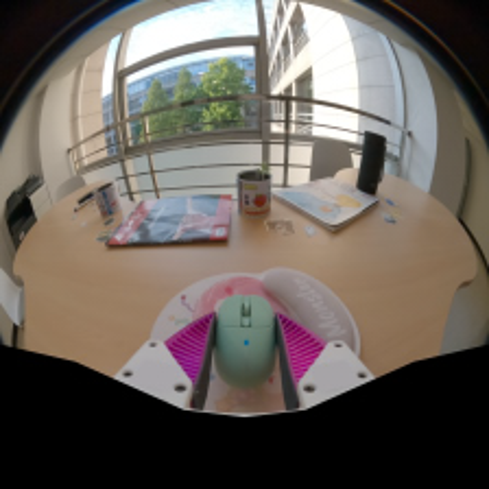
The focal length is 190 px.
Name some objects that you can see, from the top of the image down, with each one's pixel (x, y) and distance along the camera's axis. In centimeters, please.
black cylindrical speaker: [374, 149], 43.8 cm
gray chair: [328, 158], 112.4 cm
tin can: [254, 186], 36.9 cm
tin can: [108, 199], 43.7 cm
white book: [335, 204], 43.6 cm
red and gray magazine: [197, 217], 40.6 cm

